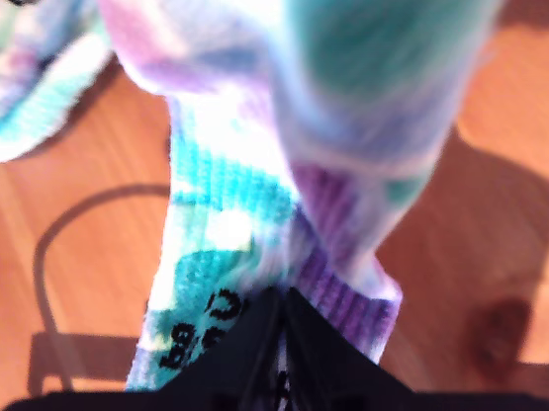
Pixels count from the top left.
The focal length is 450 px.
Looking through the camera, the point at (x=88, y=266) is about 150 millimetres away.
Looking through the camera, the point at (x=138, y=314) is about 145 millimetres away.
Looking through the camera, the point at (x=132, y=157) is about 154 millimetres away.
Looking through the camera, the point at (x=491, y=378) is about 126 millimetres away.
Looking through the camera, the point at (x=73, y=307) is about 149 millimetres away.
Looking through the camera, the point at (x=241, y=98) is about 132 millimetres away.
